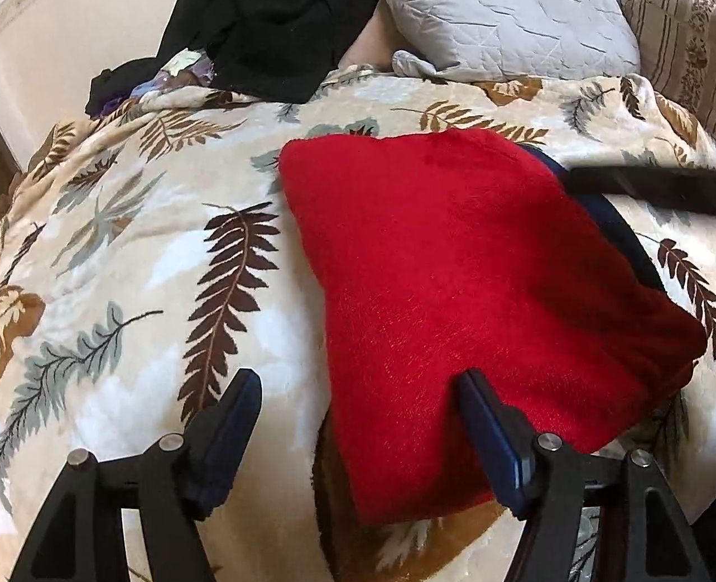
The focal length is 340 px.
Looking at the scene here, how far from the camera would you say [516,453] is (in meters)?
0.07

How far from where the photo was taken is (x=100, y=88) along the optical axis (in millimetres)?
563

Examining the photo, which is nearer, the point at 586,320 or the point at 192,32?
the point at 586,320

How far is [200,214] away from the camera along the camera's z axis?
0.909 ft

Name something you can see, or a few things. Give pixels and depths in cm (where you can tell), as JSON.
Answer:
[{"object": "striped cushion", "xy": [693, 39]}, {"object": "leaf-patterned blanket", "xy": [135, 263], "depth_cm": 23.9}, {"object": "grey quilted pillow", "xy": [498, 12], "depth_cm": 37.3}, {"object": "folded red garment", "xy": [470, 280], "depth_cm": 14.6}, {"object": "navy blue band", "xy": [615, 229]}]

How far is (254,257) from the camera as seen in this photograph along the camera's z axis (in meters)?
0.25

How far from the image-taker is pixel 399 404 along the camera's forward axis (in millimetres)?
116

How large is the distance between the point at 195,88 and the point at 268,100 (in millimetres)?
127

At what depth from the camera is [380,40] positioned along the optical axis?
48.9 cm

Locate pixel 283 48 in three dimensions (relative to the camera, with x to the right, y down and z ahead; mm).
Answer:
(-116, -376, 426)

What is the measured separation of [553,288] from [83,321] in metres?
0.32

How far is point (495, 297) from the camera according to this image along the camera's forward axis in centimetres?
14.0

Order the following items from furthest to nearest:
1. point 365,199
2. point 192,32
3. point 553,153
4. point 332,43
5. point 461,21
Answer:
point 192,32 > point 332,43 > point 461,21 > point 553,153 > point 365,199

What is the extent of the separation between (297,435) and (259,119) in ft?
1.30

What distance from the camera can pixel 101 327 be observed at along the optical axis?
0.676ft

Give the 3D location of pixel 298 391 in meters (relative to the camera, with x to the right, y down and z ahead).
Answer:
(-0.032, 0.054, 0.178)

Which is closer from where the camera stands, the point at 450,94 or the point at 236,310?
the point at 236,310

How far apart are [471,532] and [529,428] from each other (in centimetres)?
8.9
